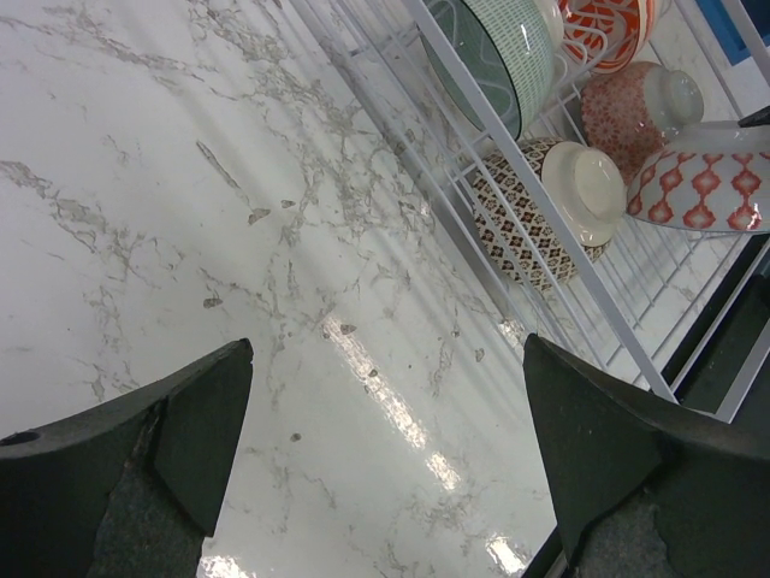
Distance from the jaw tips to the orange-red-and-white diamond-patterned bowl at <706, 183> along the approach axis (cm)? Format: JSON
Answer: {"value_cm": 16.6}
Is the orange-red-and-white diamond-patterned bowl at <706, 183> to the gripper's left or to its right? Format: JSON
Answer: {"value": "right"}
